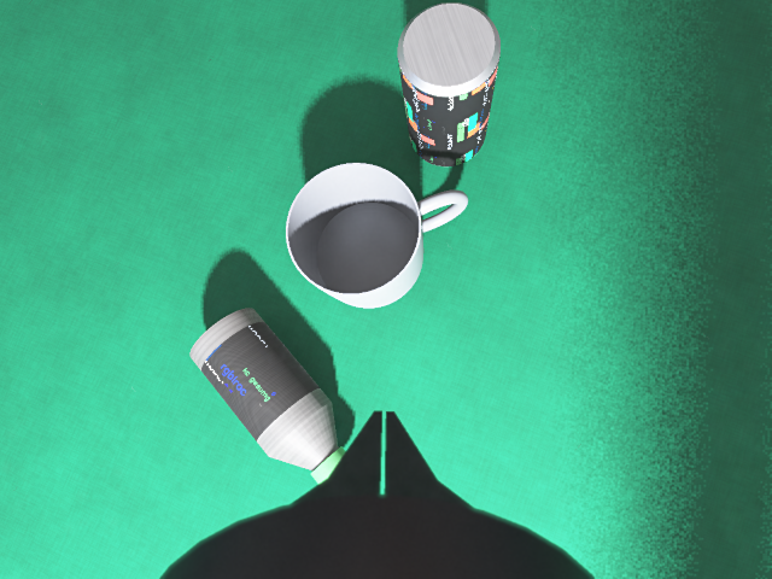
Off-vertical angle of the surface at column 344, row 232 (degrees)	90 degrees
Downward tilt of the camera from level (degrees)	79 degrees
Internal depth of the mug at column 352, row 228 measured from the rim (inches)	3.1 inches
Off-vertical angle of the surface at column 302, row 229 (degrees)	1 degree
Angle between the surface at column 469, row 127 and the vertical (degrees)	0 degrees
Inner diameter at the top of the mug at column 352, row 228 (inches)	3.6 inches
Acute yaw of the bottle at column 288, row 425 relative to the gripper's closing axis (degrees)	47 degrees
